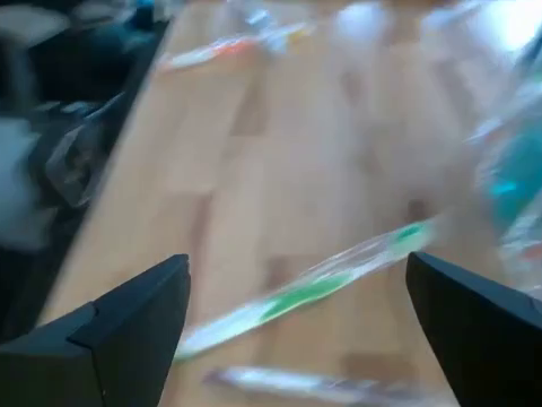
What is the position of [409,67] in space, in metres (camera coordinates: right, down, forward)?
(0.149, -0.147, 0.392)

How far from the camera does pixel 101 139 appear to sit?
317 millimetres

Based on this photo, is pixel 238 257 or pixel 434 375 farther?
pixel 238 257

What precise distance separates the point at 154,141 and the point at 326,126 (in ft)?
0.508

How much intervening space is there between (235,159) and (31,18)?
0.678m

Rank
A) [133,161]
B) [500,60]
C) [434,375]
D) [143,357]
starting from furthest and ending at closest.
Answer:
[500,60]
[133,161]
[434,375]
[143,357]

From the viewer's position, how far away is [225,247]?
25.1cm

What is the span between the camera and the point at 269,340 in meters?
0.209

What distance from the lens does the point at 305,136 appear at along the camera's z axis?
12.73 inches

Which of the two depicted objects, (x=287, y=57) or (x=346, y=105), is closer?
(x=346, y=105)

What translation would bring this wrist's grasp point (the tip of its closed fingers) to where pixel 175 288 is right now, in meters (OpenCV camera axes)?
(-0.034, 0.004, -0.017)

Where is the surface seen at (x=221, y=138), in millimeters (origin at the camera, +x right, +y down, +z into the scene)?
(-44, -58, 324)

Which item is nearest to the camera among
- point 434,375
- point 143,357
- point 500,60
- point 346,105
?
point 143,357

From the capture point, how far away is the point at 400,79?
0.377 metres

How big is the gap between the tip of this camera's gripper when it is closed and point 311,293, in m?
0.119

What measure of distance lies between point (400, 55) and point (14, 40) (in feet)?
2.305

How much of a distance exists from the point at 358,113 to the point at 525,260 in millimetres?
181

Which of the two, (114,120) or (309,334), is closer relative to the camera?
(309,334)

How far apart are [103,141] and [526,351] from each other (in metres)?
0.327

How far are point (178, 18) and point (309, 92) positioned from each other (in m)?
0.232

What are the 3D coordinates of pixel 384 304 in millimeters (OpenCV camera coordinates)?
(69, 61, 222)

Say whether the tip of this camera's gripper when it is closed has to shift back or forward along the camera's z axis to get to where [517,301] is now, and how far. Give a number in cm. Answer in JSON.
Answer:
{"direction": "back", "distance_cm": 3.6}

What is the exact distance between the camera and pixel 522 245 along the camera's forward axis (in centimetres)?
24.7

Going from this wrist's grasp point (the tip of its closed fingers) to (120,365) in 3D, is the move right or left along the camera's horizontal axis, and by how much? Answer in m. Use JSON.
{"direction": "left", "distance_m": 0.038}

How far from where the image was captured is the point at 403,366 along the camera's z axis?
0.653 feet

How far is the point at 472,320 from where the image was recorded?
0.078m

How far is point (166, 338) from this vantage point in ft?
0.287
